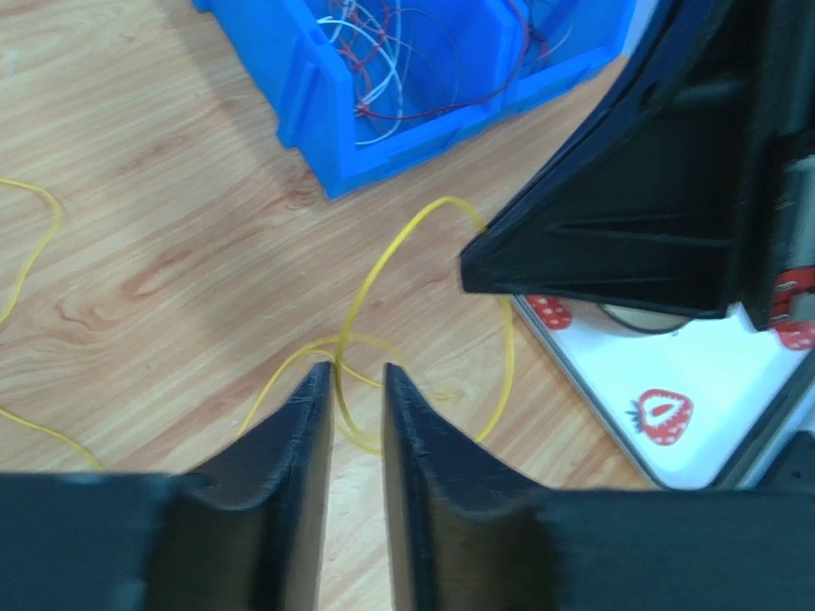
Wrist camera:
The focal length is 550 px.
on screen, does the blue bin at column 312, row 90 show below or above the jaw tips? above
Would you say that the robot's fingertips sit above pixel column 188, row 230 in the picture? no
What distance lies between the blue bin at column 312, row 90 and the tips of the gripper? 262 millimeters
